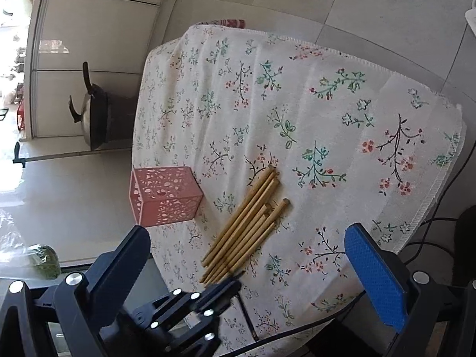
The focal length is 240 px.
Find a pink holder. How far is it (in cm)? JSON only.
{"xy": [163, 196], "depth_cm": 33.6}
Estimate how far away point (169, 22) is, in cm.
113.0
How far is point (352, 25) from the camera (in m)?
0.420
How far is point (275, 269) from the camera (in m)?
0.266
